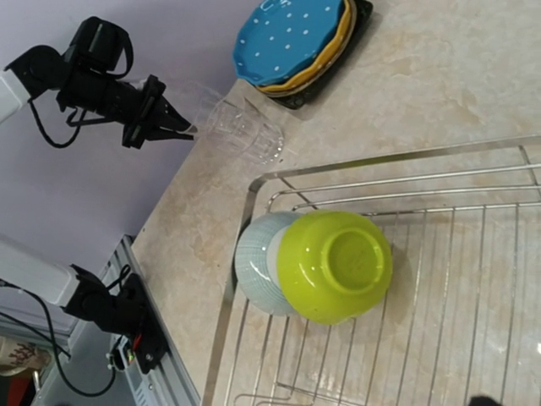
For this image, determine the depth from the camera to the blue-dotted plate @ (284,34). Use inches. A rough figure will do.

approx. 25 in

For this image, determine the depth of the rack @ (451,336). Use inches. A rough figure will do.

approx. 14 in

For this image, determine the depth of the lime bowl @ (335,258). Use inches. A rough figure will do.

approx. 14 in

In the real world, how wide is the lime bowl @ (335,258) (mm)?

approx. 104 mm

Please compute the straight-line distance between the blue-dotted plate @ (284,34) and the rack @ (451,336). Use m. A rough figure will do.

approx. 0.48 m

